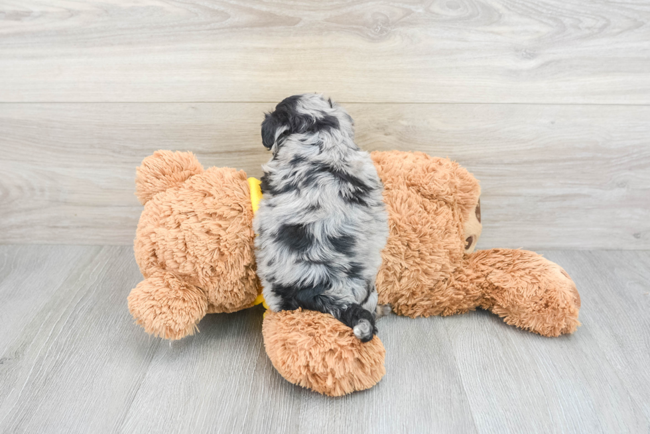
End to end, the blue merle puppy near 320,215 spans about 25.6cm.
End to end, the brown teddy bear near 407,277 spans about 48.6cm.
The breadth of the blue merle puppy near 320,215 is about 13.3cm.
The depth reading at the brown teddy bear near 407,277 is 69.3cm.
